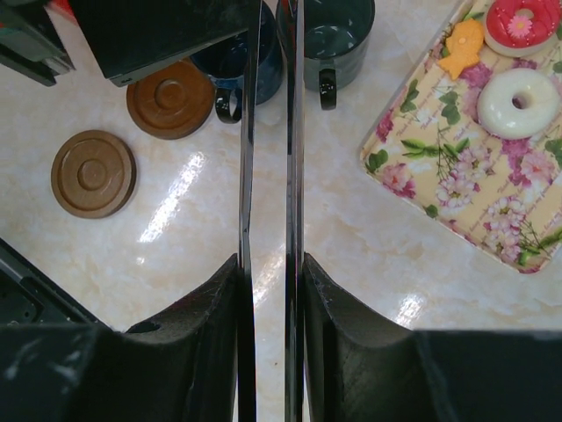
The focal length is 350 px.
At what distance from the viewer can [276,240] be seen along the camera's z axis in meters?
0.389

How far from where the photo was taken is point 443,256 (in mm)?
362

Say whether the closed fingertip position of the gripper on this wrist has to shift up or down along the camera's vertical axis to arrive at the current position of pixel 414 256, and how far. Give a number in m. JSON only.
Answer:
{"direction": "down", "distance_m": 0.025}

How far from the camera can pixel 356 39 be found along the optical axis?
37.6 centimetres

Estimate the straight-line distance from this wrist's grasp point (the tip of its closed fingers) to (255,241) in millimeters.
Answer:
246

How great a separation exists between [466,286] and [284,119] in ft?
0.880

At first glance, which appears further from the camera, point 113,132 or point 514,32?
point 113,132

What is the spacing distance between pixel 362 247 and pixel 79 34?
0.449 metres

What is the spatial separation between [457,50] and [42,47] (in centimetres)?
38.3

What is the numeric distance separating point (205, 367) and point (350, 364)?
0.093 ft

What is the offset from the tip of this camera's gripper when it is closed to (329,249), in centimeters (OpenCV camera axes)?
(5.8, 1.9, 23.1)

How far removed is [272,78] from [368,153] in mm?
130

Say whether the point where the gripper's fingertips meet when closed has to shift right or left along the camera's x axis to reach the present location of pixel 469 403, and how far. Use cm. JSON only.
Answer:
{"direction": "right", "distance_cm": 2.0}

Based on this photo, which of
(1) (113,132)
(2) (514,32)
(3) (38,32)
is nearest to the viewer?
(3) (38,32)

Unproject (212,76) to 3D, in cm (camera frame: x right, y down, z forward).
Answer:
(-6.4, -12.8, 31.9)

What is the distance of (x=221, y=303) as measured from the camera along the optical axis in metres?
0.091

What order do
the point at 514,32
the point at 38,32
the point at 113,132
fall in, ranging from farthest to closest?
the point at 113,132 > the point at 514,32 > the point at 38,32

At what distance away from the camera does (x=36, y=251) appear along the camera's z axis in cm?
43.2

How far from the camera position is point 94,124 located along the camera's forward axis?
0.433 m

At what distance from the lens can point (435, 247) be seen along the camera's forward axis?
1.193 ft

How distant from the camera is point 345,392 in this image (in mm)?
58

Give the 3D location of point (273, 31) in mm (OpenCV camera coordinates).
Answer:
(-7, -169, 317)

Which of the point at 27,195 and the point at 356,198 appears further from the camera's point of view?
the point at 27,195

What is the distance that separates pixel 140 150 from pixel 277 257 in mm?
213

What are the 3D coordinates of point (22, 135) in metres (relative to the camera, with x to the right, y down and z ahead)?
(-0.340, -0.103, 0.447)

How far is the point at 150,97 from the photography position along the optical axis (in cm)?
41.4

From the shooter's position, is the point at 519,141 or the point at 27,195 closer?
the point at 519,141
